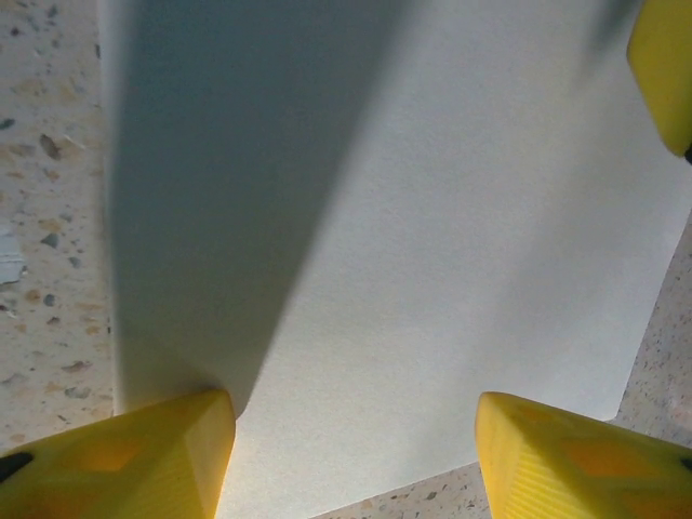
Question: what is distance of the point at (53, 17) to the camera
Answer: around 0.060 m

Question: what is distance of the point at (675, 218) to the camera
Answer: around 0.153 m

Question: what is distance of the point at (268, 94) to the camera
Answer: around 0.077 m

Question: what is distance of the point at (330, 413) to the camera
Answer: around 0.108 m

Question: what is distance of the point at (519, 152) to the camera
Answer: around 0.111 m

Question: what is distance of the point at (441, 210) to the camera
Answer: around 0.105 m

